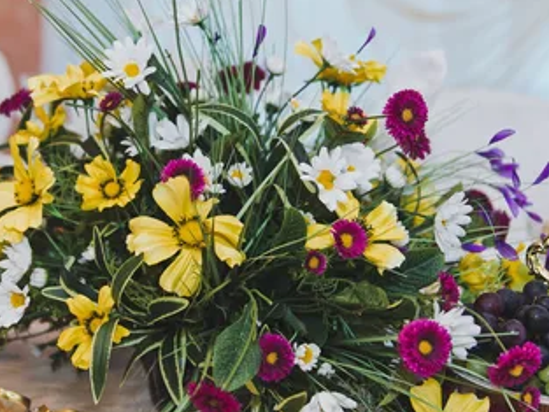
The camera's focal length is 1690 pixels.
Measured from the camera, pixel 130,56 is 1.43 metres away.
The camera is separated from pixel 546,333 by 1.37 metres.
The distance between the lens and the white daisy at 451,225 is 1.45 metres.
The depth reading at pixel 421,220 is 1.49 metres.
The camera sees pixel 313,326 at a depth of 1.39 metres.
